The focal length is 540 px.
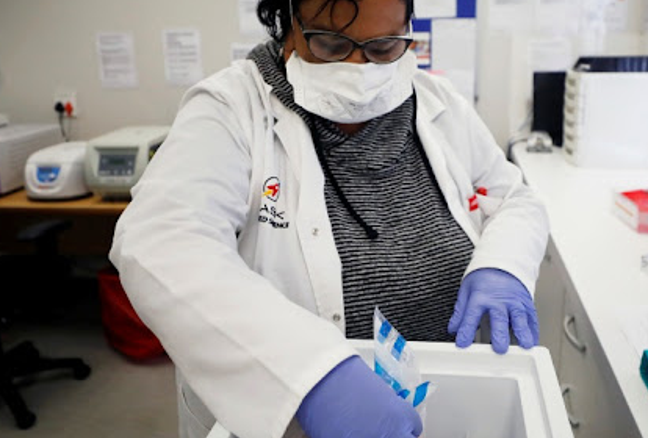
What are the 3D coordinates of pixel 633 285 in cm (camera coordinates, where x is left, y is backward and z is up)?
(-65, -107, -14)

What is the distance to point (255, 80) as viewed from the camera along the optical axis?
985 mm

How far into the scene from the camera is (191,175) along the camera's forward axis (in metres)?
0.84

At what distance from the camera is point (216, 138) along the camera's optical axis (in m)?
0.89

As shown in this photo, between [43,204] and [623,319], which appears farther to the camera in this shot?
[43,204]

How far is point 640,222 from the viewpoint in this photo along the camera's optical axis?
4.46ft

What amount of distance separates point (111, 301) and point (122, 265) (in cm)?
200

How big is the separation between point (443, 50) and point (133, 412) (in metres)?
2.09

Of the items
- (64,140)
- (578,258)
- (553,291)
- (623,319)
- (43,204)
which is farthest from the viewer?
(64,140)

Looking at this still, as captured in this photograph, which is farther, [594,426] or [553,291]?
[553,291]

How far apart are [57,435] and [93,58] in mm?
1891

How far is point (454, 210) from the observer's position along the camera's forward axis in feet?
3.33

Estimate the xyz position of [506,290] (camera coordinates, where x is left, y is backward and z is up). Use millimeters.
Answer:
(-298, -856, -116)

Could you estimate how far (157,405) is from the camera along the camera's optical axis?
2331mm

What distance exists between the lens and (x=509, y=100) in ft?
8.59

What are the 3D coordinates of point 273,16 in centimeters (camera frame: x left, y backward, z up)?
(9, -105, 39)

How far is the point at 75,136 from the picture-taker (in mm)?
3231

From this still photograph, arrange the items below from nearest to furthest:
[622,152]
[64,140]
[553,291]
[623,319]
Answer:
[623,319]
[553,291]
[622,152]
[64,140]

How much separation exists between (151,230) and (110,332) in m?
2.16

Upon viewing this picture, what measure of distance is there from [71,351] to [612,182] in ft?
8.33

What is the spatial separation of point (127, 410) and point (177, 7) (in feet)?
6.36

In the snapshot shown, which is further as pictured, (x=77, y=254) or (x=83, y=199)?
(x=77, y=254)

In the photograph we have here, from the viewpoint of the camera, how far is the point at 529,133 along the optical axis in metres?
2.56
